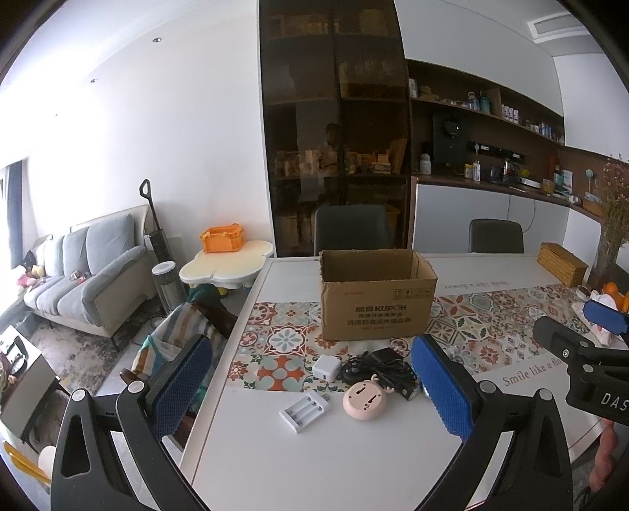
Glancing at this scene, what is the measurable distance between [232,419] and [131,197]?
224.9 centimetres

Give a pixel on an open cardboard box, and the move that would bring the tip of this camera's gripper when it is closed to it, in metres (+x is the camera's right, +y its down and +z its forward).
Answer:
[376,303], offset (0.122, 0.034, 0.316)

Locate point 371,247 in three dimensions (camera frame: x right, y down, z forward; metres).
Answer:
(0.293, -0.095, 1.168)

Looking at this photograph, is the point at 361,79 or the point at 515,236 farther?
the point at 361,79

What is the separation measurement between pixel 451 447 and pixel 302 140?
1.446m

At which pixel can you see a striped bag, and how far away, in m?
(173, 338), 0.461 m

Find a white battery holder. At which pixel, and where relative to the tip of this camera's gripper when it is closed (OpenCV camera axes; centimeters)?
(305, 411), offset (-1.1, 20.3, 21.8)

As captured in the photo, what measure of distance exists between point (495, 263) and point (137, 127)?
264.1 cm

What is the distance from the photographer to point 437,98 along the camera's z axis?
118.2 cm

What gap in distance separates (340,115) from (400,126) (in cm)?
36.4

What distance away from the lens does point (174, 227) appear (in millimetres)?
1820

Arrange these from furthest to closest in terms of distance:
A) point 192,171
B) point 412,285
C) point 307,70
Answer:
point 192,171, point 307,70, point 412,285

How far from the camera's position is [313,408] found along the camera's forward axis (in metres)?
0.354

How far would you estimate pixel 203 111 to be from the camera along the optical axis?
1410 mm

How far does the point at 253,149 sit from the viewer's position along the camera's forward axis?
154.6 cm

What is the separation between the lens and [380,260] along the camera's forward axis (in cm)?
55.7

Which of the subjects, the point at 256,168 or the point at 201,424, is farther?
the point at 256,168

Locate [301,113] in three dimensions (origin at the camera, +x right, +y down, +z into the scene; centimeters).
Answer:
(-5.8, -87.1, 116.6)

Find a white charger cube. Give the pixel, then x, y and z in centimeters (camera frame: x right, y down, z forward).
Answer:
[326,368], at (2.7, 18.1, 40.7)

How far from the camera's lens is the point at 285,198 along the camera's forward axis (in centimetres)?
143.3

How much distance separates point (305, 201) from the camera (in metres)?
1.448
